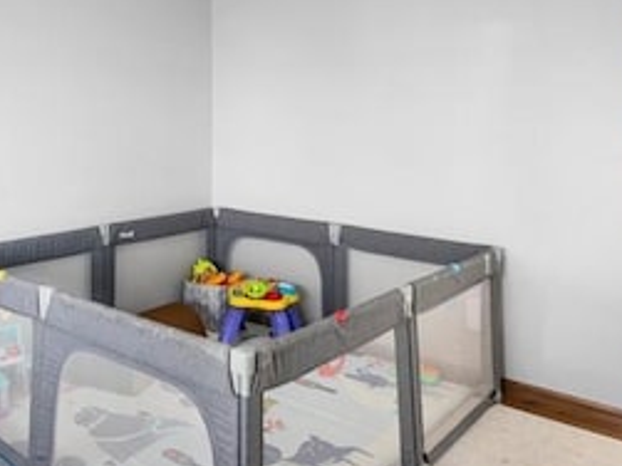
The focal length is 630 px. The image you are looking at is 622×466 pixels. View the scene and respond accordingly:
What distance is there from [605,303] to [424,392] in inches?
35.2

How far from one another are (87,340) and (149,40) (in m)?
2.16

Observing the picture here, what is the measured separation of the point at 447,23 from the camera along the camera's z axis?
10.5 feet

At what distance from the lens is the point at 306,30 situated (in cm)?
366

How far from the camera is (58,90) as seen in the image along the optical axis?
3.14 metres

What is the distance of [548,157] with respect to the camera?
3.08m

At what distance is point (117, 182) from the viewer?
3.56 m

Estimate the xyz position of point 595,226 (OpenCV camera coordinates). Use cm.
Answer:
(121, -6, 303)

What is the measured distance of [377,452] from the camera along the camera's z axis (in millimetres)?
2481

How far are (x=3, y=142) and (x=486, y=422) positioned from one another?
2565 mm

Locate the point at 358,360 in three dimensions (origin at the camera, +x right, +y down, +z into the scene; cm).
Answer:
(14, 41, 234)

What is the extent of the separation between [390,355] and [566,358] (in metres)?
1.14

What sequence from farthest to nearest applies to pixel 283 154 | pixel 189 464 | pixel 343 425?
1. pixel 283 154
2. pixel 343 425
3. pixel 189 464

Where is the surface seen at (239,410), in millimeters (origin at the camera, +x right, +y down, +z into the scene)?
(-210, 455, 1790)

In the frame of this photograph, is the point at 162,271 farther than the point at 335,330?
Yes

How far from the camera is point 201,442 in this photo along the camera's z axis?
1917 millimetres

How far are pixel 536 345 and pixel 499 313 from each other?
204 mm

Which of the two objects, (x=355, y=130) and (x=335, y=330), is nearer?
(x=335, y=330)

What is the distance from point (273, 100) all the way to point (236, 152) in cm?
46

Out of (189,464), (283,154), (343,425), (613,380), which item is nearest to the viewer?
(189,464)

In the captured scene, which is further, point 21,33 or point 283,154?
point 283,154

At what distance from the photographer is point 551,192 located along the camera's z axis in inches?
122

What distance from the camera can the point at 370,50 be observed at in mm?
3463
